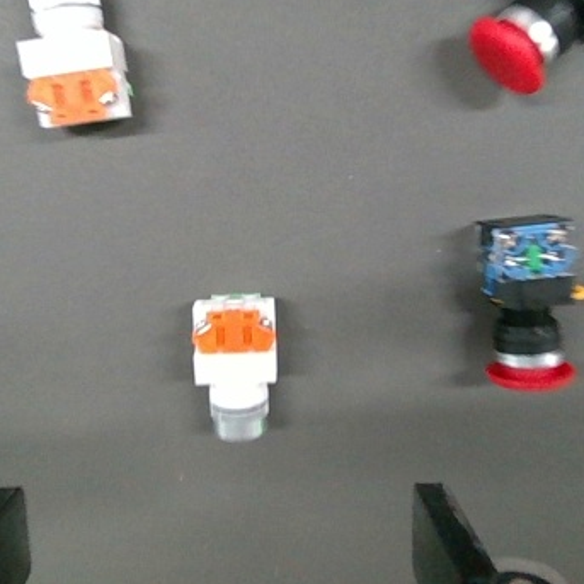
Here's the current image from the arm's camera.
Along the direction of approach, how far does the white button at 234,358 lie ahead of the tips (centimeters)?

12.8

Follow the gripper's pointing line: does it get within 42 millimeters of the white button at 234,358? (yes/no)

Yes.

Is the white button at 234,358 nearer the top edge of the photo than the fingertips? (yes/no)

Yes.

